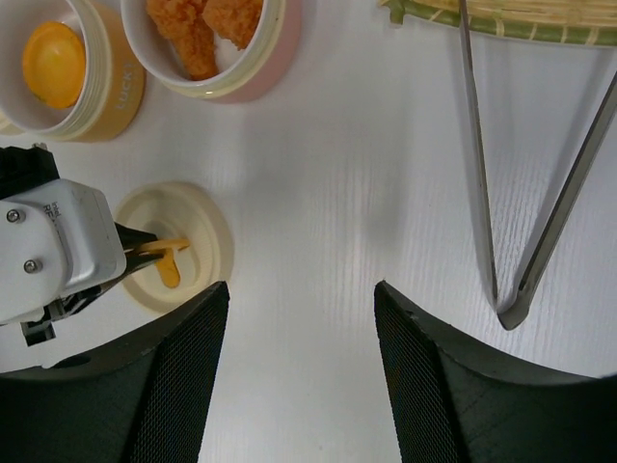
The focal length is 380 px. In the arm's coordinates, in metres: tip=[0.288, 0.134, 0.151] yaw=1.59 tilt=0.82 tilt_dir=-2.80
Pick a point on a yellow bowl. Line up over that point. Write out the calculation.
Yellow bowl: at (117, 92)
Where the gripper would land: (359, 243)
Error right in the image ≈ -0.184 m
Error up in the image ≈ 0.112 m
Image right, in the arm's axes = (cos(yaw), sin(yaw)) = (cos(1.59), sin(1.59)) = (-0.019, 1.000)
Image up, in the arm's axes = (-sin(yaw), cos(yaw)) = (-1.000, -0.019)
Move = error right × image right + error up × image up = -0.184 × (-0.019, 1.000) + 0.112 × (-1.000, -0.019) = (-0.109, -0.186) m
New position = tip + move = (0.288, 0.134) + (-0.109, -0.186) = (0.179, -0.052) m
Length of the move = √((-0.109)² + (-0.186)²) = 0.216 m
Lined up before the move (within 0.02 m)? 0.216 ≥ 0.02, so no
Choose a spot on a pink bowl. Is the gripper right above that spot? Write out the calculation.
Pink bowl: at (261, 68)
Where the gripper would land: (359, 243)
Error right in the image ≈ -0.058 m
Error up in the image ≈ 0.116 m
Image right, in the arm's axes = (cos(yaw), sin(yaw)) = (cos(1.59), sin(1.59)) = (-0.019, 1.000)
Image up, in the arm's axes = (-sin(yaw), cos(yaw)) = (-1.000, -0.019)
Move = error right × image right + error up × image up = -0.058 × (-0.019, 1.000) + 0.116 × (-1.000, -0.019) = (-0.115, -0.060) m
New position = tip + move = (0.288, 0.134) + (-0.115, -0.060) = (0.173, 0.074) m
Length of the move = √((-0.115)² + (-0.060)²) = 0.130 m
Lined up (within 0.02 m)? 0.130 ≥ 0.02, so no
